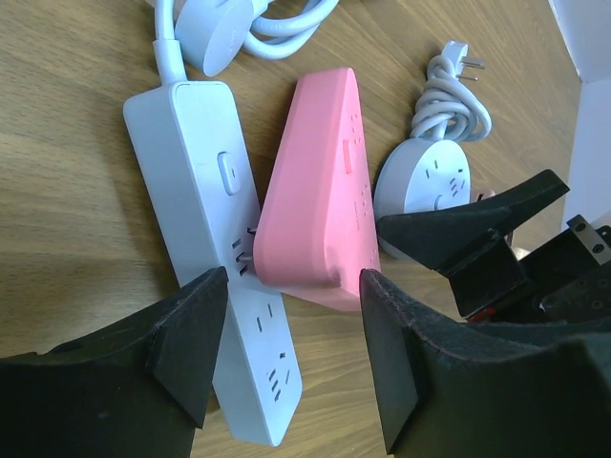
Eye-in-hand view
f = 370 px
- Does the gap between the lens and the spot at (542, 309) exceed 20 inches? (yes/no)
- no
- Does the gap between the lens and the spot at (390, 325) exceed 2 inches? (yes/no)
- yes
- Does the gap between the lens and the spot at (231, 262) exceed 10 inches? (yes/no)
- no
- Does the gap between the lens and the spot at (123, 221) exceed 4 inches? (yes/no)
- yes
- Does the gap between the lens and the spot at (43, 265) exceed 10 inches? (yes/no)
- no
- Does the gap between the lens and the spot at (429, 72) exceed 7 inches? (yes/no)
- yes
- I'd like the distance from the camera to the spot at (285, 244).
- 5.6 inches
